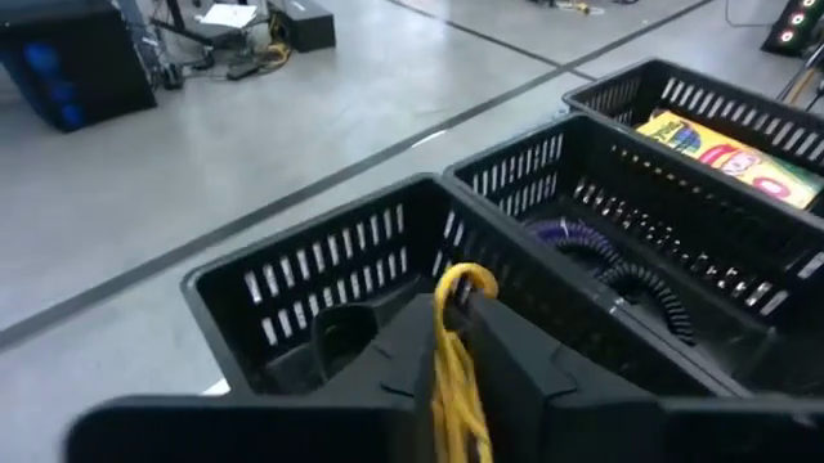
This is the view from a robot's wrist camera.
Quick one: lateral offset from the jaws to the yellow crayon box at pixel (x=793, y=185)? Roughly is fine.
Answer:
Right: 21 centimeters
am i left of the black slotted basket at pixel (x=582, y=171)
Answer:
Yes
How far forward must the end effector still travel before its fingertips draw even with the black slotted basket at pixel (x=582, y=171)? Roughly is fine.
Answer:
17 centimeters
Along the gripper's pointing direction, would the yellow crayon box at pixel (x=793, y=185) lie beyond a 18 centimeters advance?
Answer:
No
